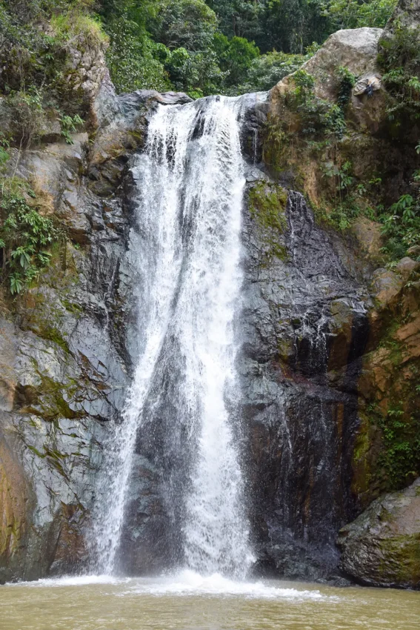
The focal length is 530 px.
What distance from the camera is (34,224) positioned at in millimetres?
11461

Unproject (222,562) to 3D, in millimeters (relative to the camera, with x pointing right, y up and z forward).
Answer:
(209, -4094, 8797)

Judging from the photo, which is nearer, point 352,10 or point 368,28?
point 368,28

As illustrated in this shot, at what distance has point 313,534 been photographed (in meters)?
9.55

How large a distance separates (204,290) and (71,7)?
9088mm

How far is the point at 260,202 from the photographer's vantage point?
13133 millimetres

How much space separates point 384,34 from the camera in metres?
14.4

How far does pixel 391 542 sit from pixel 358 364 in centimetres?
349

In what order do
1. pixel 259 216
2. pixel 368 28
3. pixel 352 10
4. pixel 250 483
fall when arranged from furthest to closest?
pixel 352 10 → pixel 368 28 → pixel 259 216 → pixel 250 483

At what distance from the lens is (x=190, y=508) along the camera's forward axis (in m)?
9.29

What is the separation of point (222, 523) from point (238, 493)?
0.60 m

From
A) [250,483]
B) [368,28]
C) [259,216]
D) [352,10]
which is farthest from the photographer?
[352,10]

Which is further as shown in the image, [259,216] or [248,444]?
[259,216]

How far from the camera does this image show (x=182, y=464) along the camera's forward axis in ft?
32.1

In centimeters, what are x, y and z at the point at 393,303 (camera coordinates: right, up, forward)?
(374, 23, 1081)

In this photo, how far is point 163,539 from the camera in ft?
29.8

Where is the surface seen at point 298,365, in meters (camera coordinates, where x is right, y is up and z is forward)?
(1.81, -1.02, 10.80)

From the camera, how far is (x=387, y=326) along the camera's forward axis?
1075 centimetres

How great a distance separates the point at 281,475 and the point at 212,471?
130 cm

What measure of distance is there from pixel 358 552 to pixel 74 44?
13653 mm

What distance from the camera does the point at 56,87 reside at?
13617 millimetres

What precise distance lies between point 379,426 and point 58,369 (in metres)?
6.36

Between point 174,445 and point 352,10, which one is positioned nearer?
point 174,445
